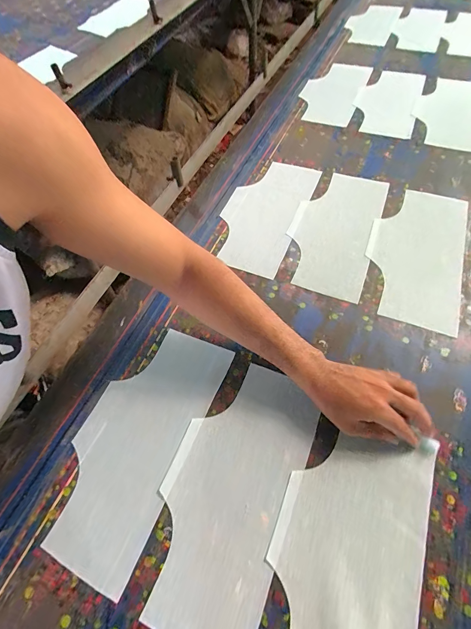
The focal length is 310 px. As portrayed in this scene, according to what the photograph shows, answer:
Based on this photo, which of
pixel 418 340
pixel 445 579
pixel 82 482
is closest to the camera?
pixel 445 579

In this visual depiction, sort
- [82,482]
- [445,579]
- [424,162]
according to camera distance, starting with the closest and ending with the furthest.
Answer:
[445,579]
[82,482]
[424,162]

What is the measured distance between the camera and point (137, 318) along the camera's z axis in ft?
1.78

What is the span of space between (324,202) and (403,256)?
0.20m

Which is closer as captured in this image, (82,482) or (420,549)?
(420,549)

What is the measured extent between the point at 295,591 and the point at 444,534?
0.19 m

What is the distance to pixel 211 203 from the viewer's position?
0.67 meters

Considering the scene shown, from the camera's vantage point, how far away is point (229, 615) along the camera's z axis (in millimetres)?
352

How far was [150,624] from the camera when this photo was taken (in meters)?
0.35

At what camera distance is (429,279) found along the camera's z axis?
0.53 meters

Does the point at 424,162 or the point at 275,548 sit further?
the point at 424,162

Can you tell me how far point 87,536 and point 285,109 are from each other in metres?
0.95

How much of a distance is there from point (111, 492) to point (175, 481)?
0.09 meters

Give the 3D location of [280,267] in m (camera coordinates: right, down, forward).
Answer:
(0.082, -0.086, 0.572)

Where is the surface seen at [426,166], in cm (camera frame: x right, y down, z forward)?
(43.6, -33.8, 70.1)

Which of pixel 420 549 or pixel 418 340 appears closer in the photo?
pixel 420 549

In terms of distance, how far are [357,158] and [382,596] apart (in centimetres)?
77.9

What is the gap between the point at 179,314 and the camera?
533 mm

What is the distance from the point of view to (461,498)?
39.0 centimetres

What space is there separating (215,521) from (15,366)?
297 mm

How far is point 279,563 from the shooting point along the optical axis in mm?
369

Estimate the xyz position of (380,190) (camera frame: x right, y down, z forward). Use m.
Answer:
(0.304, -0.261, 0.646)

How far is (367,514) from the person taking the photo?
392mm
